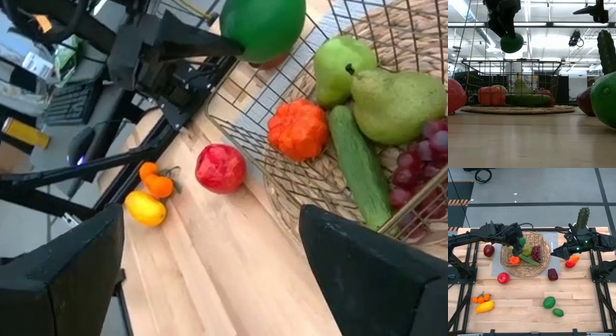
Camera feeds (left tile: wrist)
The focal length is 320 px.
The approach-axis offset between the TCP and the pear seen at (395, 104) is 21.2 centimetres.
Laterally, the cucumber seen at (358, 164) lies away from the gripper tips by 17.5 centimetres right.
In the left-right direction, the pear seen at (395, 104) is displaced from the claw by 19.4 centimetres right.
